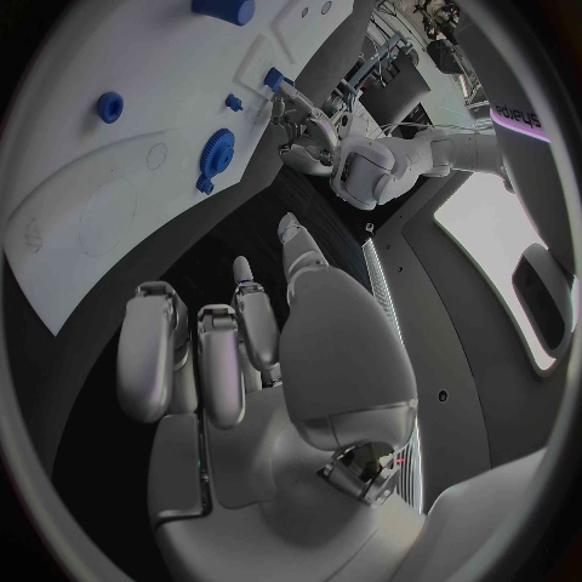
Prompt: Is point x=238, y=199 farther from the camera than point x=221, y=158, or is it the other way around?
Response: point x=238, y=199

Prompt: Is point x=224, y=184 farther from the camera than point x=386, y=245, or is it the other way around?
Response: point x=386, y=245

Prompt: Is point x=392, y=290 farther from the camera than point x=392, y=211, or is it the other way around?
Response: point x=392, y=211

Prompt: I want to know how far point x=395, y=244 is from the camera.
Response: about 2.28 m

Prompt: How far apart, point to point, are point x=224, y=184 and point x=386, y=245?
Response: about 2.83 m

Prompt: Distance between point x=392, y=211 and point x=221, y=158 please
Response: about 3.39 m

Prompt: Let me check the distance from point x=238, y=199 to point x=392, y=290.
Response: about 2.25 m

